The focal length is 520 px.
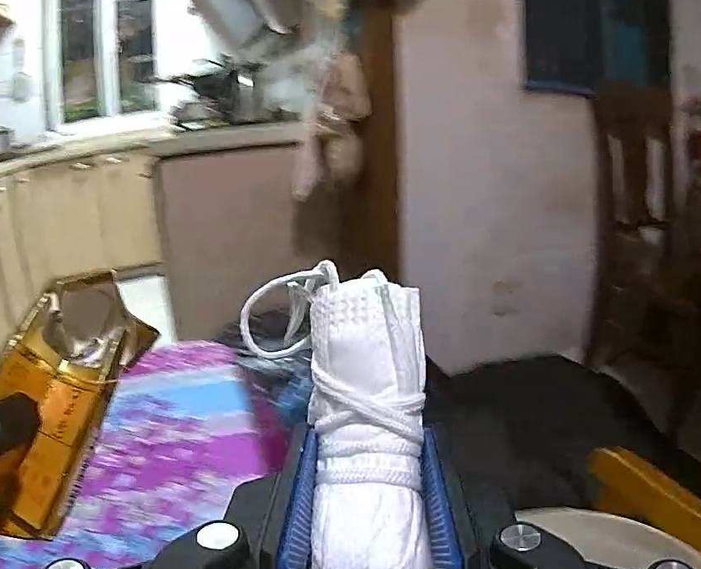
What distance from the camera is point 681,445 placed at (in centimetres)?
111.5

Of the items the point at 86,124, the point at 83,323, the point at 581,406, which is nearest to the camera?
the point at 83,323

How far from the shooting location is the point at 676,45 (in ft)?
4.917

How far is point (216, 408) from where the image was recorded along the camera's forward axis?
0.555 metres

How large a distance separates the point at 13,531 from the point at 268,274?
1342mm

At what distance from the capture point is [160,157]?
50.18 inches

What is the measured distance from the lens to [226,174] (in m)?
1.341

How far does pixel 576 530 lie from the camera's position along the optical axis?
0.335 meters

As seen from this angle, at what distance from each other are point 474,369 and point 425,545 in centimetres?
130.9

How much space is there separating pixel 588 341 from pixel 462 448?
32.17 inches

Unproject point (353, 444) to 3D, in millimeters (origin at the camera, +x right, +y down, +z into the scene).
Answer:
(0, 35, 110)

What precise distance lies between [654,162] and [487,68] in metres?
0.681

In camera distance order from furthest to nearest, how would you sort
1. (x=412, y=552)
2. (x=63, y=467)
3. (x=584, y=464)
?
1. (x=584, y=464)
2. (x=63, y=467)
3. (x=412, y=552)

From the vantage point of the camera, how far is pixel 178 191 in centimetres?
131.8

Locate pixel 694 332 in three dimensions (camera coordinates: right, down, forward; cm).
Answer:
(85.9, 11.2, 107.6)

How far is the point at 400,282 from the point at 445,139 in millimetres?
374

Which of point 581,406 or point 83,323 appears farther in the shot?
point 581,406

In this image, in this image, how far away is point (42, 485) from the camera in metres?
0.144

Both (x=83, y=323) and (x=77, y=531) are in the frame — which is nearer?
(x=83, y=323)

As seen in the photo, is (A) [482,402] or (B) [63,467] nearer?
(B) [63,467]

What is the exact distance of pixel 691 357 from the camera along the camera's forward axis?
1092 mm

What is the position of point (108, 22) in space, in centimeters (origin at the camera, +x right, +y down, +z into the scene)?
(-156.7, -169.8, 274.7)

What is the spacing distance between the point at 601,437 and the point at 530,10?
110.4 centimetres
